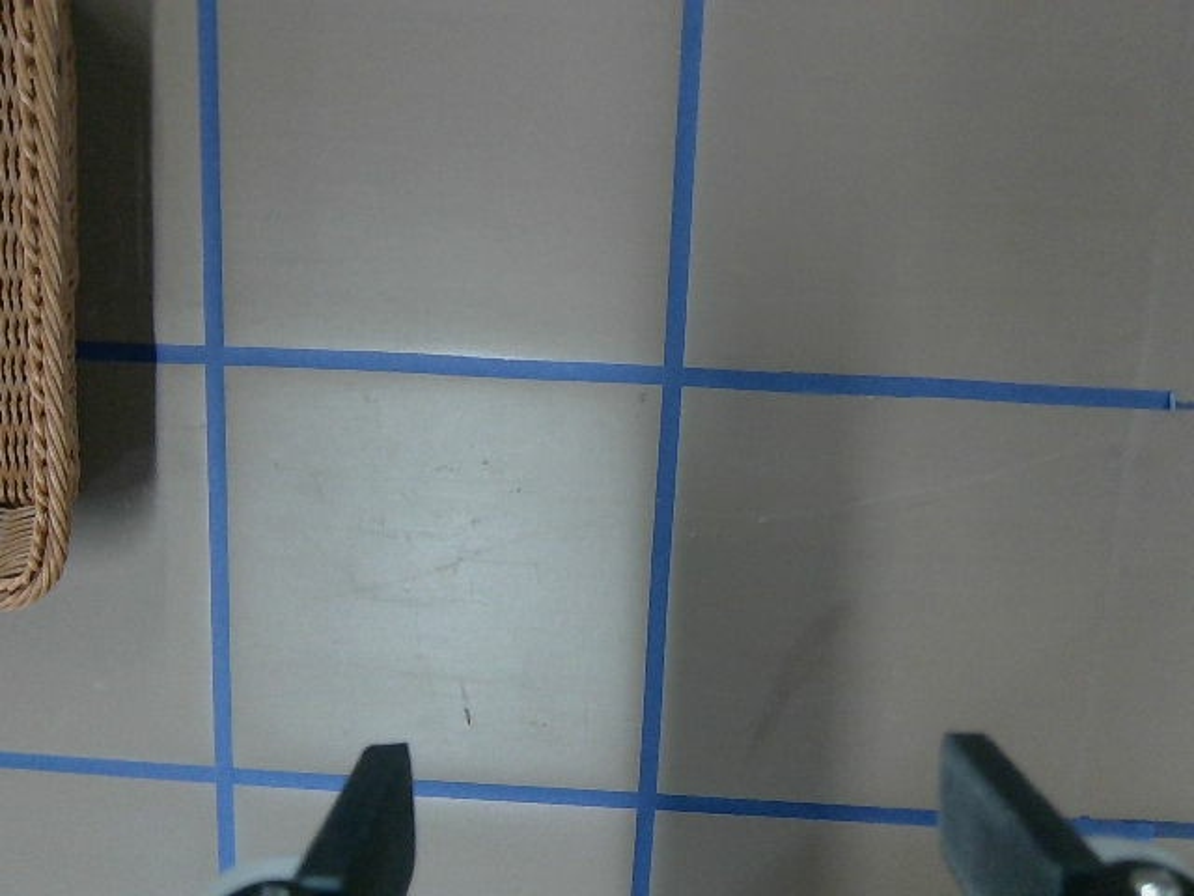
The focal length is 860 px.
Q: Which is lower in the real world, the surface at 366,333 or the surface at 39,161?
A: surface at 366,333
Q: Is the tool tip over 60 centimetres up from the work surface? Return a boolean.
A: False
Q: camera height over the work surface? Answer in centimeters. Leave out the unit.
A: 45
